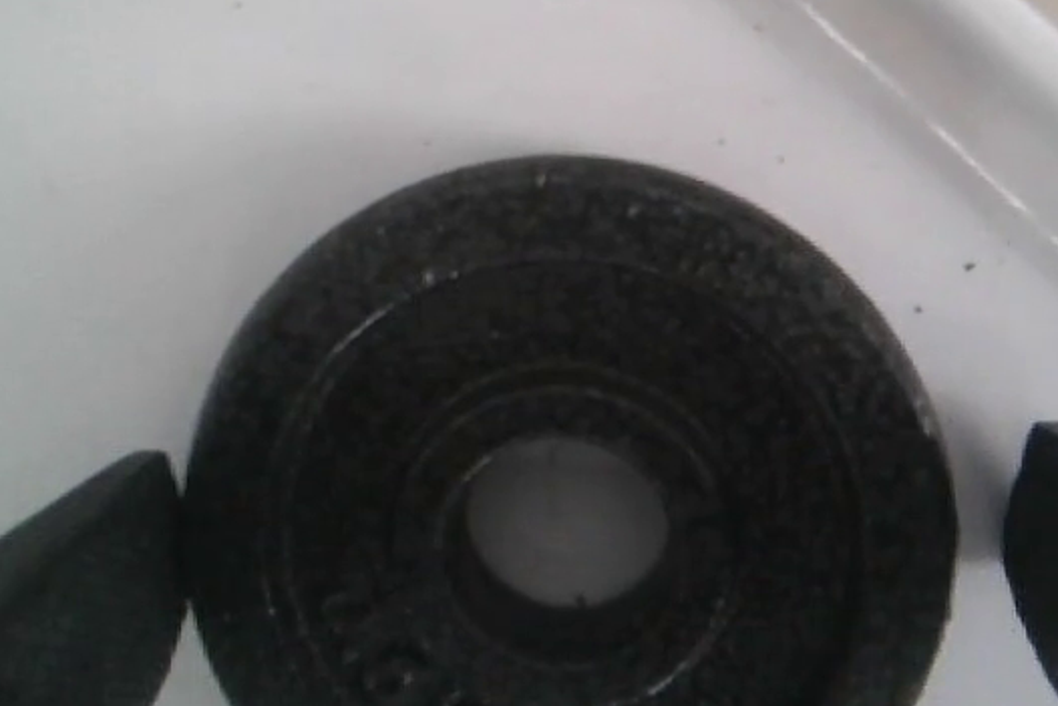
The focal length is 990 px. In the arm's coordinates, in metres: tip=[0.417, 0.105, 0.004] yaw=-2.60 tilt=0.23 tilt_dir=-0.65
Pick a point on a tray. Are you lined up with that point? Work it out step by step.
Tray: pixel (266, 5)
Going straight down, the gripper lands at: (618, 507)
Offset right in the image ≈ -0.046 m
Offset up in the image ≈ 0.061 m
Image right, in the arm's axes = (cos(yaw), sin(yaw)) = (cos(-2.60), sin(-2.60)) = (-0.857, -0.516)
Image up, in the arm's axes = (-sin(yaw), cos(yaw)) = (0.516, -0.857)
Move = offset right × image right + offset up × image up = -0.046 × (-0.857, -0.516) + 0.061 × (0.516, -0.857) = (0.071, -0.029) m
Goal = tip + move = (0.417, 0.105) + (0.071, -0.029) = (0.488, 0.076) m
Distance to move = √(0.071² + (-0.029)²) = 0.077 m
Lined up (within 0.02 m)? 0.077 ≥ 0.02, so no
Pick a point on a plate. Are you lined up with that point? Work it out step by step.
Plate: pixel (771, 350)
Going straight down, the gripper lands at: (618, 507)
Offset right in the image ≈ 0.018 m
Offset up in the image ≈ 0.022 m
Image right, in the arm's axes = (cos(yaw), sin(yaw)) = (cos(-2.60), sin(-2.60)) = (-0.857, -0.516)
Image up, in the arm's axes = (-sin(yaw), cos(yaw)) = (0.516, -0.857)
Move = offset right × image right + offset up × image up = 0.018 × (-0.857, -0.516) + 0.022 × (0.516, -0.857) = (-0.004, -0.028) m
Goal = tip + move = (0.417, 0.105) + (-0.004, -0.028) = (0.413, 0.077) m
Distance to move = √((-0.004)² + (-0.028)²) = 0.028 m
Lined up (within 0.02 m)? 0.028 ≥ 0.02, so no
